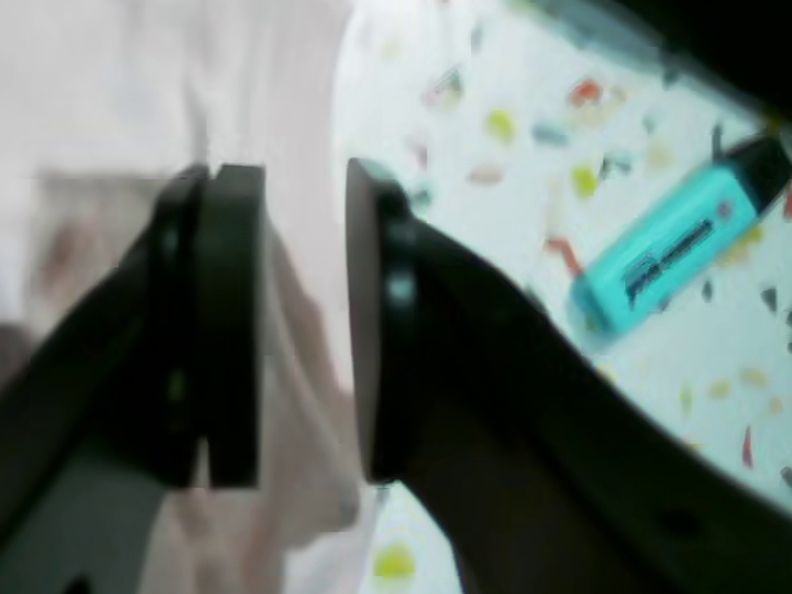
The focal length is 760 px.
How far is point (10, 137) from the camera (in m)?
0.208
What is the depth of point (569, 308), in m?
0.260
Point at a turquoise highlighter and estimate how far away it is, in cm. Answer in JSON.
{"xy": [672, 241], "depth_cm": 26.6}
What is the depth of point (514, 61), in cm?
26.8
